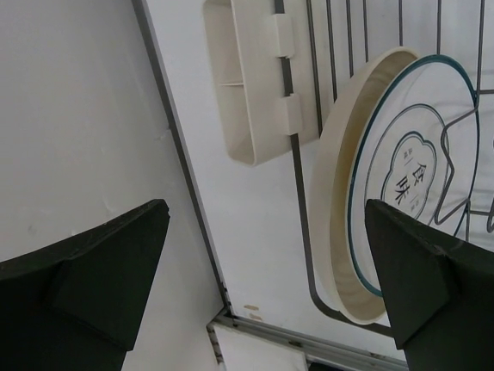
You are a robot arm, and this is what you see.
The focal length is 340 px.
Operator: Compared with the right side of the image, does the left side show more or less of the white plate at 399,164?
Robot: less
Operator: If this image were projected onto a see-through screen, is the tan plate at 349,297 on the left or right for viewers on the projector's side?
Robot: right
